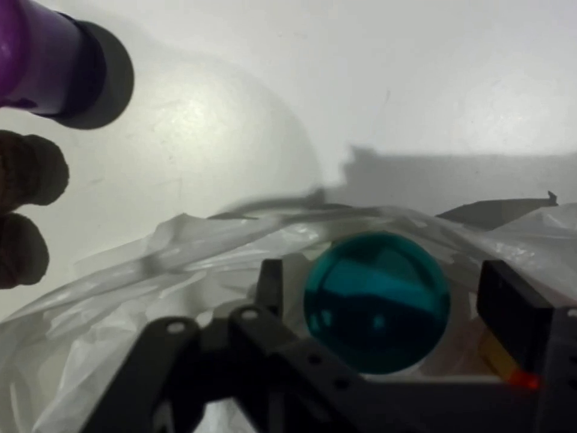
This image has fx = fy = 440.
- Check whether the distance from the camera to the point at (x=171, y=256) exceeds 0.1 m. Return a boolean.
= True
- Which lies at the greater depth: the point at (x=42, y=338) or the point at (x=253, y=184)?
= point at (x=253, y=184)
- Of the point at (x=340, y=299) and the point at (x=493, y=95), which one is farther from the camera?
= point at (x=493, y=95)
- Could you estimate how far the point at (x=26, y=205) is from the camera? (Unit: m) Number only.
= 0.213
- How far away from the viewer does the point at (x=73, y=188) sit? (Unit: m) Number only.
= 0.211
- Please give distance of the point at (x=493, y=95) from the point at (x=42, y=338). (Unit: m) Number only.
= 0.213
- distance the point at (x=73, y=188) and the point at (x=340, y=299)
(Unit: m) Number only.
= 0.138
